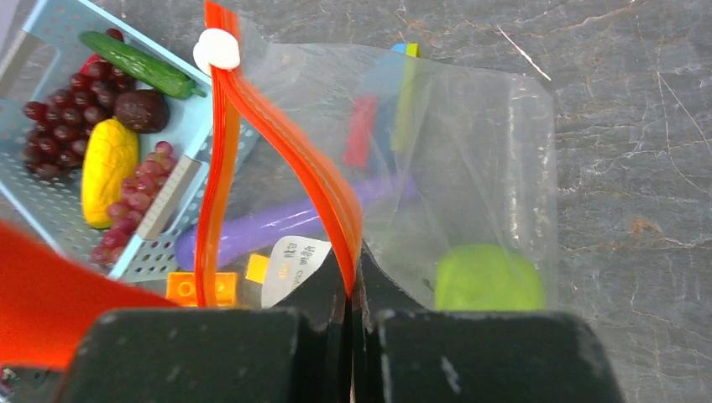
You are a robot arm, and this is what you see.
Looking at the point at (336, 305) and the point at (610, 157), the camera sits closer to the point at (336, 305).
The depth at the point at (710, 185) is 258 mm.
Looking through the camera, the point at (185, 262) is about 337 mm away.
From the lens, the point at (607, 325) is about 264 mm away.
